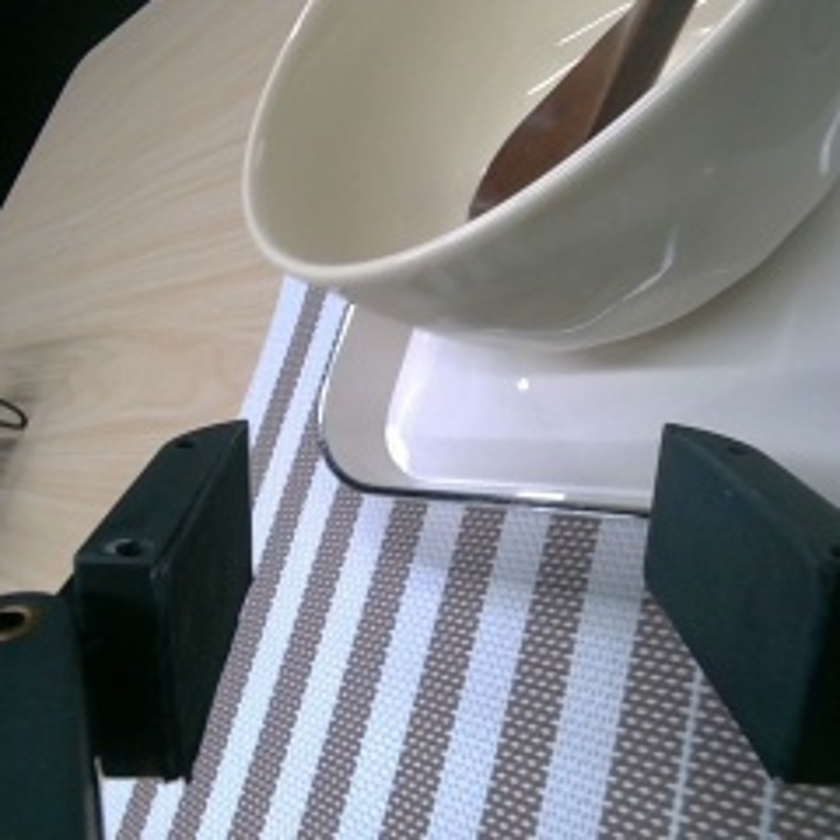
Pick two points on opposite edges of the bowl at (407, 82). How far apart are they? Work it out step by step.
True span ~ 10.7 cm
Edge pixels: (246, 175), (834, 175)
Span in the image = 834 - 246 = 588 px
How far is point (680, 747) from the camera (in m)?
0.122
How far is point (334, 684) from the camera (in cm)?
17.8
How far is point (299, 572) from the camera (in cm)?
20.3
